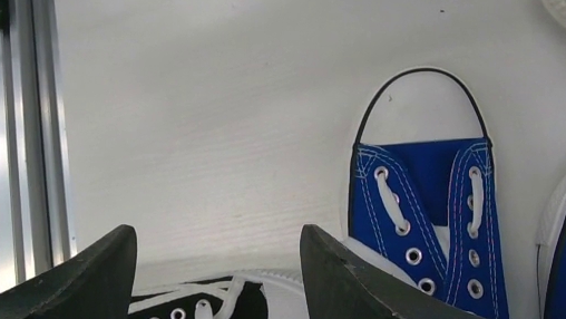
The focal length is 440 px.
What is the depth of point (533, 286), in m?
0.262
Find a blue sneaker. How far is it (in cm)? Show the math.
Position in the image: (422, 218)
Edges: (346, 207), (494, 192)
Apparent size = √((494 - 346)² + (207 - 192)²) = 149 px
Actual size ≈ 8.3 cm
Depth = focal length × actual size / apparent size = 440 × 8.3 / 149 = 24.5 cm
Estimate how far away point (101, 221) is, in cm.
35.4
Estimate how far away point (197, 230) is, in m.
0.330
